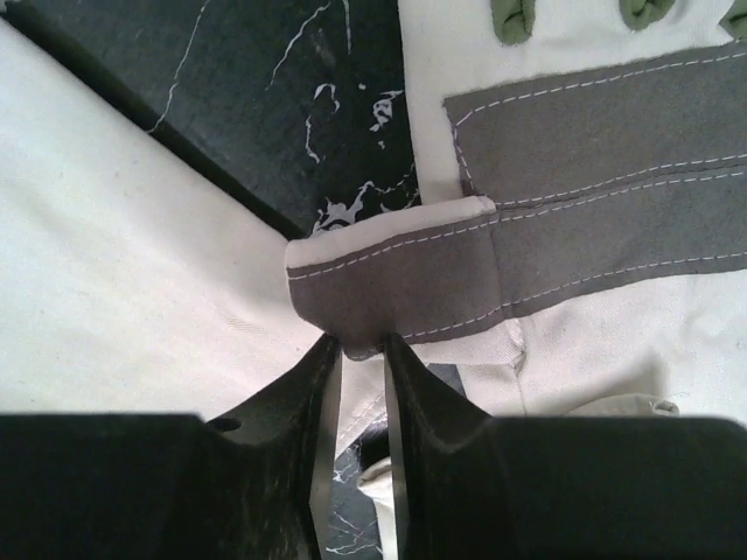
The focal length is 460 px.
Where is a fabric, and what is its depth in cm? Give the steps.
Position in the image: (517, 28)
Opposite edges: (493, 22), (533, 22)
Apparent size = 533 − 493 = 40 px
Actual size ≈ 1.2 cm
Distance from the camera = focal length × actual size ÷ apparent size = 460 × 1.2 ÷ 40 = 13.8 cm
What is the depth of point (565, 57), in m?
0.135
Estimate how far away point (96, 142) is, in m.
0.127
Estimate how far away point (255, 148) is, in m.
0.139
